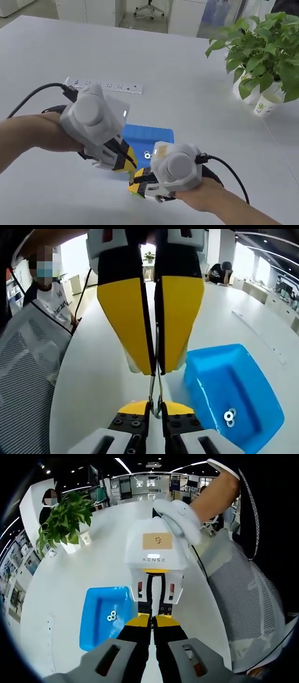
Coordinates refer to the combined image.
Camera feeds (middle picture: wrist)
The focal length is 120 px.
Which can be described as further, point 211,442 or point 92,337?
point 92,337

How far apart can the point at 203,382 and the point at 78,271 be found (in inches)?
187.25

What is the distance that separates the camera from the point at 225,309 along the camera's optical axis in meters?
0.41

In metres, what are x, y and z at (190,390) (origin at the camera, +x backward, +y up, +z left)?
(-0.158, -0.072, -0.060)

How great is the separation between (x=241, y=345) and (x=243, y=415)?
124mm

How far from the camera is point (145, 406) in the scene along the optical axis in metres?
0.09

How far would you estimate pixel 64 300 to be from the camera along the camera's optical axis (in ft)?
2.19

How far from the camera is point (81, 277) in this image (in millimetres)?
3265

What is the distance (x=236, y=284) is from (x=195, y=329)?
3215mm

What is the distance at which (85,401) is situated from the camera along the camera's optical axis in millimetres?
156

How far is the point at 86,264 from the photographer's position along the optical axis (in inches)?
123.20

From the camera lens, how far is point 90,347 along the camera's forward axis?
0.25 meters

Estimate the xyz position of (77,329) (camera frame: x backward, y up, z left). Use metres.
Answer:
(-0.317, 0.039, 0.220)

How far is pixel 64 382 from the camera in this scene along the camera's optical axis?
0.18m

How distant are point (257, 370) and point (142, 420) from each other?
18.8 centimetres

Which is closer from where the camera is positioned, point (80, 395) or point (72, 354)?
point (80, 395)

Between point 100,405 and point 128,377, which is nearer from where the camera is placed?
point 100,405
